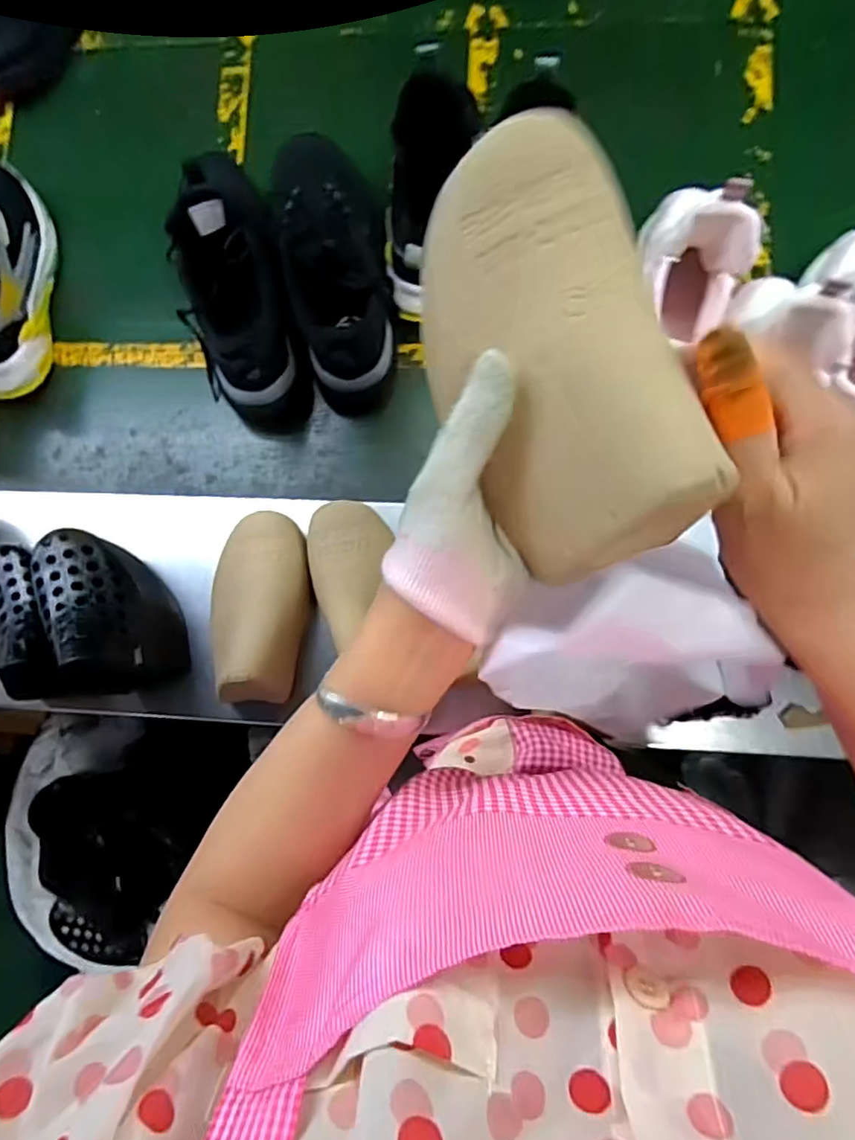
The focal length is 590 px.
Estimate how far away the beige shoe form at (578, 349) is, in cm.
25.3
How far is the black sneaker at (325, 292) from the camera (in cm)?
61.5
